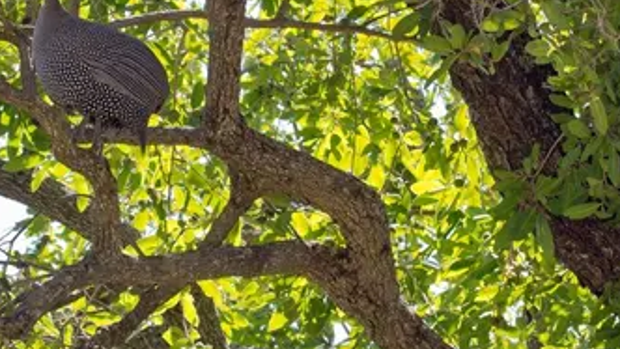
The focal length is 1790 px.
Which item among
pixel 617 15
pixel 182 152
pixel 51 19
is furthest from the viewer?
pixel 182 152

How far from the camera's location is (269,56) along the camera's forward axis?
6.63 meters

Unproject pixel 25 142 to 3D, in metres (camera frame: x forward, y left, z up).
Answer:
(5.78, 0.92, 0.10)

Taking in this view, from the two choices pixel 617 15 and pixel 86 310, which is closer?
pixel 617 15

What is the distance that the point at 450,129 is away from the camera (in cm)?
646

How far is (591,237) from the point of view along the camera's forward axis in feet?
15.9

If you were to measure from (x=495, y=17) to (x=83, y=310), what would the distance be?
2.18m

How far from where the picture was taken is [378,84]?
6.21 metres

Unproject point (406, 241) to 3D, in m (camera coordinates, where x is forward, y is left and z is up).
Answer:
(6.87, -0.37, -0.26)

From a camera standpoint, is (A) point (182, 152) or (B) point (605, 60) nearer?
(B) point (605, 60)

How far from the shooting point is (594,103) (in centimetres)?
387

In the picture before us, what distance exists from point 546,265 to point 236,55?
967mm

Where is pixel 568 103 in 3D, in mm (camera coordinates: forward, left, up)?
(4276, -618, 169)

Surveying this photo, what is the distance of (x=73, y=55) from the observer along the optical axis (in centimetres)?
506

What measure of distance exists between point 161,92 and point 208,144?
19.8 inches

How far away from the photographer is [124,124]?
5114mm

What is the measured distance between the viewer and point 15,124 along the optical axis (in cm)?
567

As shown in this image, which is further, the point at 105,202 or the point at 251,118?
the point at 251,118

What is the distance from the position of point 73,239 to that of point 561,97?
13.0 ft

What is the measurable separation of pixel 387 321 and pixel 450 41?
1.04 meters

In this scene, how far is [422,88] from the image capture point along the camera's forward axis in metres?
6.58

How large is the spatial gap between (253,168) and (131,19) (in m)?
0.70

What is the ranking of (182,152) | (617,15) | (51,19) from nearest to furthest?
(617,15) → (51,19) → (182,152)
